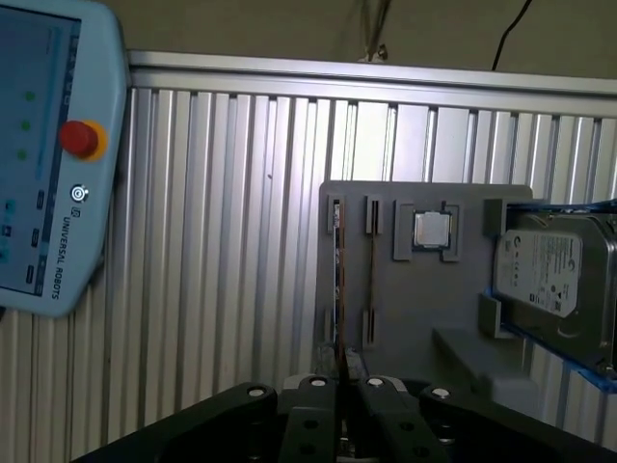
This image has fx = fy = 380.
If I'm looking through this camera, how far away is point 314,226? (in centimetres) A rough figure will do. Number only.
38
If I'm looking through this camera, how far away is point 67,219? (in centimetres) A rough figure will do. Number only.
35
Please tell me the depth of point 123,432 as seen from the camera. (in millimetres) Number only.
408
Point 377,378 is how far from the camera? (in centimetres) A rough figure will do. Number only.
12
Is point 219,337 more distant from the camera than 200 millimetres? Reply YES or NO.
YES
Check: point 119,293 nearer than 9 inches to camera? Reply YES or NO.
NO
